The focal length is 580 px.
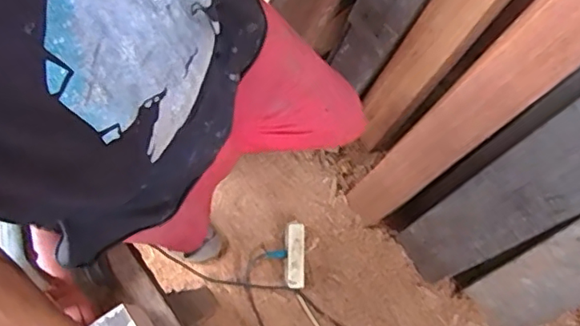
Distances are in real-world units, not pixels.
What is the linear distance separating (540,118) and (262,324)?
0.785 m

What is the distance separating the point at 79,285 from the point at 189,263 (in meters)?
0.613

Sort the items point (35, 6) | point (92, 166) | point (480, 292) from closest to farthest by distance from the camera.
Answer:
point (35, 6) → point (92, 166) → point (480, 292)

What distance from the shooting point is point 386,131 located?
151.7 centimetres

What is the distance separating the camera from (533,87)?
0.931 m

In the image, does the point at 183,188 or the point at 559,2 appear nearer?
the point at 183,188

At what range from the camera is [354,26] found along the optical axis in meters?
1.262

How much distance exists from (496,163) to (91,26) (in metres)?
0.885

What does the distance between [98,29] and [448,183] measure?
101.0 centimetres

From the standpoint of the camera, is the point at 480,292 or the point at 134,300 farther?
the point at 480,292

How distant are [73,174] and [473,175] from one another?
2.988 feet

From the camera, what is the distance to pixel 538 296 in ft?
4.119

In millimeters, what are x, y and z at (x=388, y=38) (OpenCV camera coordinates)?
(207, -262, 1231)

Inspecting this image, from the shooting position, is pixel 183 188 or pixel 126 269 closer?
pixel 183 188

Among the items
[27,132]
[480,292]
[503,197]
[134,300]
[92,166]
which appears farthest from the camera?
[480,292]

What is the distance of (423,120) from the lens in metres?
1.172

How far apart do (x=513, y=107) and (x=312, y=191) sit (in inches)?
23.81

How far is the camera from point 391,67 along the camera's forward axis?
128.2 centimetres

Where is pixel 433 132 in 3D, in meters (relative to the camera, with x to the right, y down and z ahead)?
(0.283, -0.060, 1.154)

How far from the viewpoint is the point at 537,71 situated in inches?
36.03

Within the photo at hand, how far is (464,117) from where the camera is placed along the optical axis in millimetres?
1066

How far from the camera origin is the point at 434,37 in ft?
3.888

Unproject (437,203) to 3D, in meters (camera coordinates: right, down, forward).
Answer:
(0.319, 0.089, 1.270)
